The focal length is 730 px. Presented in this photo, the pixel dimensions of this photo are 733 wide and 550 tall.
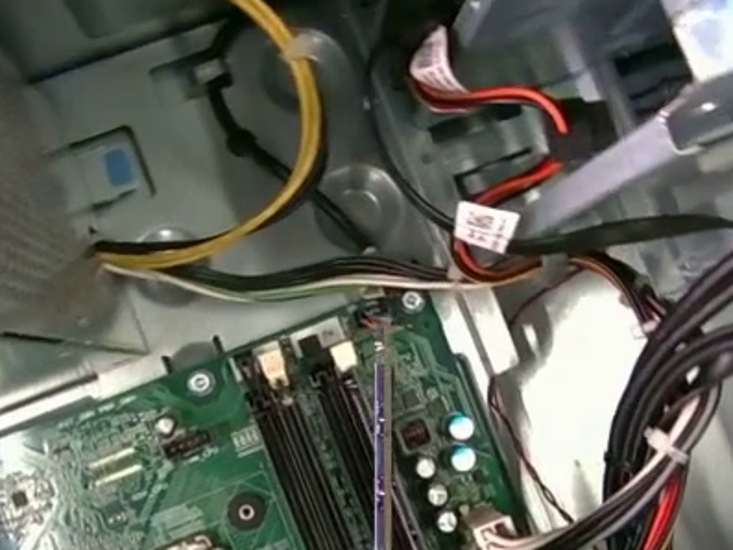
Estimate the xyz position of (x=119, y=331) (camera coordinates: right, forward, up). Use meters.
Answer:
(-0.071, 0.206, -0.016)

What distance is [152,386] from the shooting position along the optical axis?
228 millimetres

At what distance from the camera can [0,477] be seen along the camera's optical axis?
21.9cm

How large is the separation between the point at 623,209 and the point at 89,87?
0.176 metres

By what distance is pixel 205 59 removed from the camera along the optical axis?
0.253m

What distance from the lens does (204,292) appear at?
0.226 m

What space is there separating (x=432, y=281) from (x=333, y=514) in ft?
0.259

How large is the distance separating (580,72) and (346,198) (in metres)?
0.093

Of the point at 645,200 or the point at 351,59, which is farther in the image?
the point at 351,59

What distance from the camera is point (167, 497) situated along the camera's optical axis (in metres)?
0.223

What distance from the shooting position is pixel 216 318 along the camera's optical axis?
0.795ft

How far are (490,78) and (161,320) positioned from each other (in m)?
0.128

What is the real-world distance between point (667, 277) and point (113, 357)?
0.159 meters

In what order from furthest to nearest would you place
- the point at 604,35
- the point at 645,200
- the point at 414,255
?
1. the point at 414,255
2. the point at 604,35
3. the point at 645,200

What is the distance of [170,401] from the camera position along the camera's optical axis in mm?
228

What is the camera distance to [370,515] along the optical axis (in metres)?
0.224

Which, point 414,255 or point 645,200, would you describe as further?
point 414,255

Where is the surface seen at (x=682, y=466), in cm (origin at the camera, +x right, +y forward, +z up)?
(8.0, 18.5, -4.9)

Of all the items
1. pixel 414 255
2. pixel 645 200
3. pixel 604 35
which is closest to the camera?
pixel 645 200

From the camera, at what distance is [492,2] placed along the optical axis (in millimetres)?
170

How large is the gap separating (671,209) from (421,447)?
101mm

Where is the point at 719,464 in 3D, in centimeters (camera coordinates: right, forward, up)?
(12.8, 26.4, -6.9)

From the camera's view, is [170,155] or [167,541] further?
[170,155]
